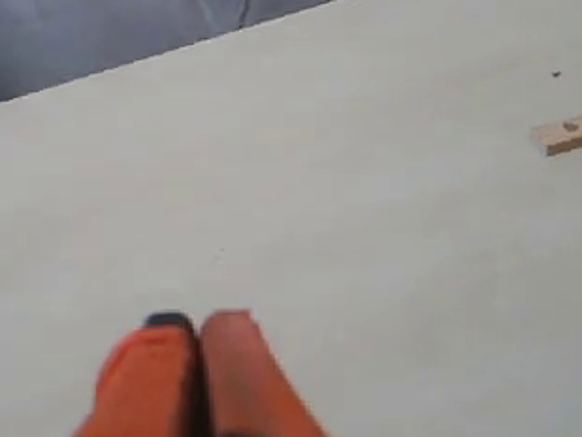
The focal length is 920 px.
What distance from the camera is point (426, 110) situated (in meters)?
0.554

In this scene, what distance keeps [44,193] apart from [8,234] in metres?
0.042

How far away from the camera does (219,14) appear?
837mm

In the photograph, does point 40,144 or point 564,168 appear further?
point 40,144

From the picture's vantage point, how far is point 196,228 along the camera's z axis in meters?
0.500

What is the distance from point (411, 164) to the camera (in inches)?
20.14

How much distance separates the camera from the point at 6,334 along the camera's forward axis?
0.456 metres

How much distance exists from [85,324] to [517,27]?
34.9cm

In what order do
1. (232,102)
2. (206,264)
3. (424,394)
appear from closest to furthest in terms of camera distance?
(424,394) < (206,264) < (232,102)

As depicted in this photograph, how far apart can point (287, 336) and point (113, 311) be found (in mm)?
92

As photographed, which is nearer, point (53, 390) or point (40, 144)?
point (53, 390)

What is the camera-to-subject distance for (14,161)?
23.70 inches

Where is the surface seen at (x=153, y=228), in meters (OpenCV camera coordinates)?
(-0.075, 0.006, 0.507)

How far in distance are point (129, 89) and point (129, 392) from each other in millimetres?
582

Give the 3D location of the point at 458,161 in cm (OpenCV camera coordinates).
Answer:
(8.9, -3.1, 50.7)

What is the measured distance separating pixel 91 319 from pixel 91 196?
0.371ft

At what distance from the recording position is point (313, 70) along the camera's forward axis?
2.054ft

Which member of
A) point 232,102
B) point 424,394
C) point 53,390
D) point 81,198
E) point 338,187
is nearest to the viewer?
point 424,394

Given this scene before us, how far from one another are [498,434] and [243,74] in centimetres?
35.0

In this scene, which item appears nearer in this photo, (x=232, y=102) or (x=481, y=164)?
(x=481, y=164)

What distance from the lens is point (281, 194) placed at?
1.677ft

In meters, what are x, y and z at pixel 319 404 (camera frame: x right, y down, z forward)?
(0.011, 0.074, 0.385)

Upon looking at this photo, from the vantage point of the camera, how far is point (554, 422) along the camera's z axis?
35.9 cm
